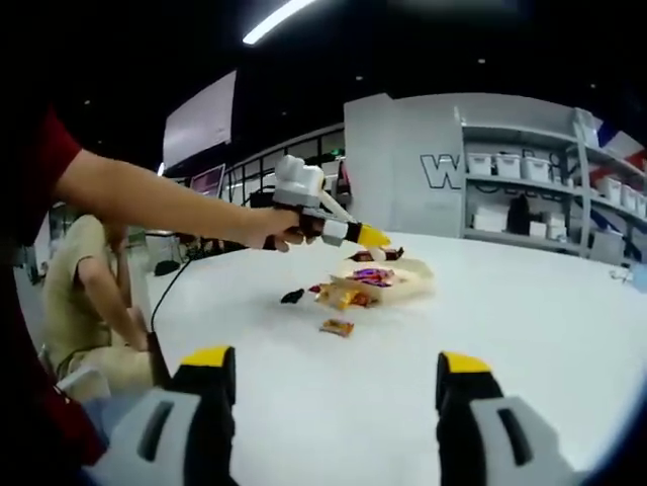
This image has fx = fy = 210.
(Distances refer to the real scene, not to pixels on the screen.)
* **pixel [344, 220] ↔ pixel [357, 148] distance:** 2.705 m
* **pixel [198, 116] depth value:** 0.653 m
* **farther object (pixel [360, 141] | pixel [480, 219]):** Pixel [360, 141]
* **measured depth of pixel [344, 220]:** 0.291 m
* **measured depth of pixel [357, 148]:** 2.593 m
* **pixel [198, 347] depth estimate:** 0.211 m
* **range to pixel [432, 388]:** 0.156 m
